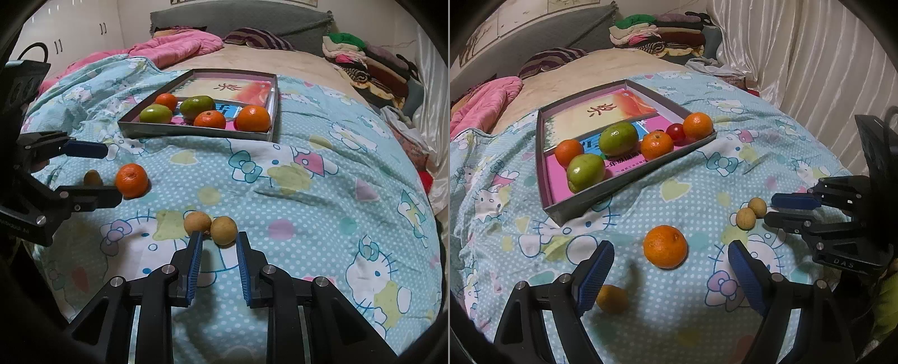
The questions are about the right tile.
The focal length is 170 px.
<question>Say which is nearer to the lens: the grey box lid near (624,176) or the small yellow-brown fruit near (612,298).</question>
<answer>The small yellow-brown fruit.</answer>
<question>Looking at the loose orange near (665,247), how wide is it? Give it in inches.</question>
<answer>1.5 inches.</answer>
<question>How long would a straight line from the small yellow-brown fruit near (612,298) to the loose orange near (665,247) be? Give it in inches.</question>
<answer>2.4 inches.</answer>
